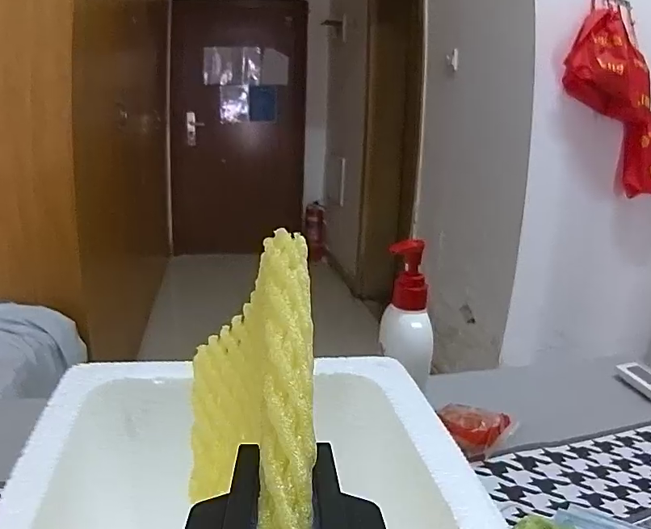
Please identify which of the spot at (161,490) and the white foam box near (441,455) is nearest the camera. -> The white foam box near (441,455).
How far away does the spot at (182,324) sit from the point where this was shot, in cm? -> Approximately 252.4 centimetres.
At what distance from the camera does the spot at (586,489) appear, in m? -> Approximately 0.372 metres.
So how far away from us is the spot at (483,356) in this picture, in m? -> Approximately 1.585 metres.
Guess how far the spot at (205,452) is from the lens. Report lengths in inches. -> Approximately 5.3 inches.
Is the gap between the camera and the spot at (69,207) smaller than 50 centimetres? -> No.
